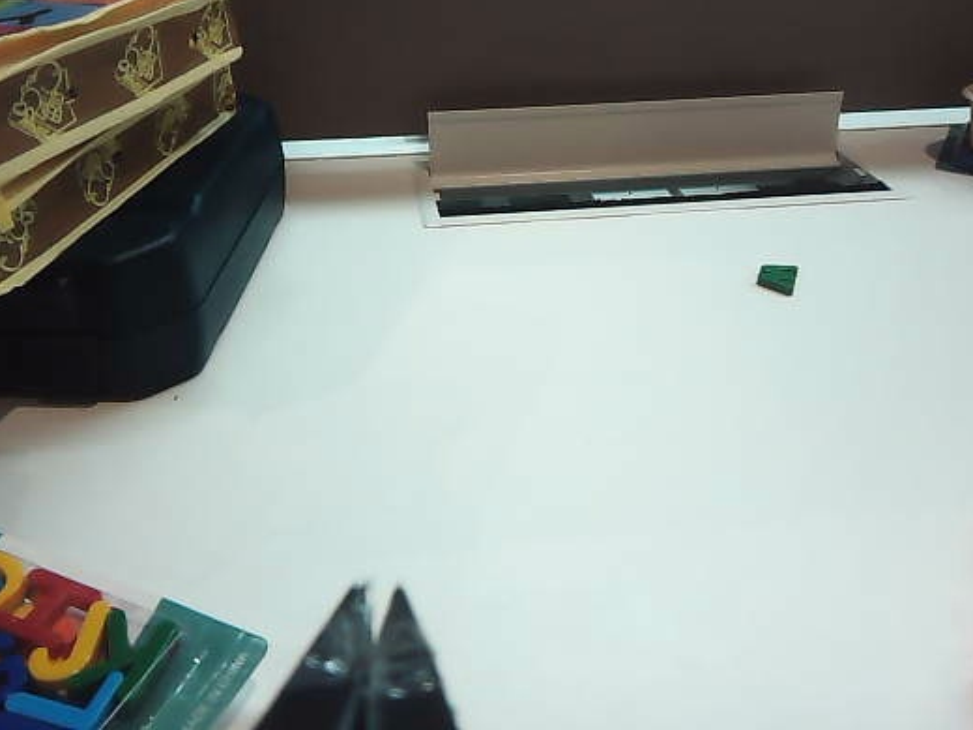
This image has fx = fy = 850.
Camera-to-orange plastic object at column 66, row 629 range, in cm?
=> 29.1
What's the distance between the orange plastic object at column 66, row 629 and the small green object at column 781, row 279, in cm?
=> 46.0
